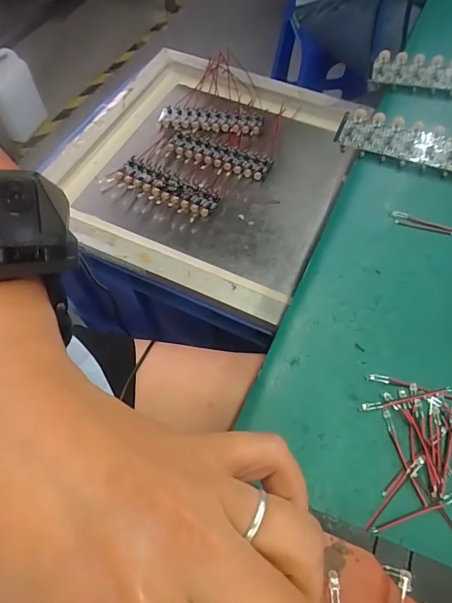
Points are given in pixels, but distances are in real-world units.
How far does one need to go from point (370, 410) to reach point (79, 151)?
0.549 metres

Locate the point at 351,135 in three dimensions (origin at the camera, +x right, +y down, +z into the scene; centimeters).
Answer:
(10.2, -13.5, 32.3)

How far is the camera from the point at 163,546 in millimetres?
100

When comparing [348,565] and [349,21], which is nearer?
[348,565]

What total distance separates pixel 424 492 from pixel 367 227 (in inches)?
6.75

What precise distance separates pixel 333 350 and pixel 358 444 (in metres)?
0.054

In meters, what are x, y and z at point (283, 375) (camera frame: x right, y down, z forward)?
(0.034, 0.043, 0.231)

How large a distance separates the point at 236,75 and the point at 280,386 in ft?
1.969

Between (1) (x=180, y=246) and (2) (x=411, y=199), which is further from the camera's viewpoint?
(1) (x=180, y=246)

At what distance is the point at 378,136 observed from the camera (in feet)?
1.050

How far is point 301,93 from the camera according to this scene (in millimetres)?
623

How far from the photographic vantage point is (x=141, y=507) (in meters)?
0.105

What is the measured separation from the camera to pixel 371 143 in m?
0.315

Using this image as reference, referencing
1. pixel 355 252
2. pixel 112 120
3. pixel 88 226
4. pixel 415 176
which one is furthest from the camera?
pixel 112 120

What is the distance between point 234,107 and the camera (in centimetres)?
64.5

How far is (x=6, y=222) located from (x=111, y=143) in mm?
504

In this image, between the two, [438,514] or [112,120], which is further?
[112,120]

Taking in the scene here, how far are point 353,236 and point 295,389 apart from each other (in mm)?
119

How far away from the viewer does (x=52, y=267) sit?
0.176 metres

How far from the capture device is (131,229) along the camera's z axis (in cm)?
54.1

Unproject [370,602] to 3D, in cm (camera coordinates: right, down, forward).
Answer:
(5.4, 11.3, 14.8)

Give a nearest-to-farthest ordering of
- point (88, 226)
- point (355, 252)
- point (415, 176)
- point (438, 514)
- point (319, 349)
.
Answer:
point (438, 514), point (319, 349), point (355, 252), point (415, 176), point (88, 226)

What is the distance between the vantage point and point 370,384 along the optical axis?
22.7 cm
